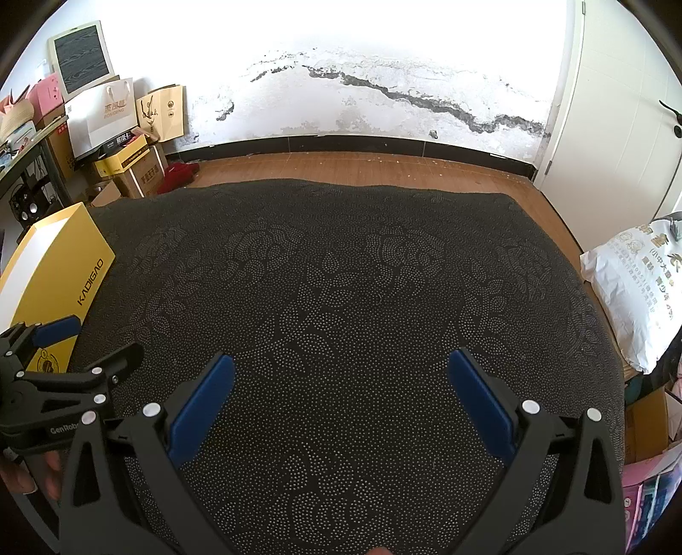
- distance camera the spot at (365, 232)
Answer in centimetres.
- 30.1 centimetres
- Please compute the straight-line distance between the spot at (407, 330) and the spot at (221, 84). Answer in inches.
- 63.3 inches
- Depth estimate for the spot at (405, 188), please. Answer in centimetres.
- 37.0 centimetres
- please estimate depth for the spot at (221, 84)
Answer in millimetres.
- 1051 millimetres
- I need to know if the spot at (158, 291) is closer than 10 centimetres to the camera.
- no
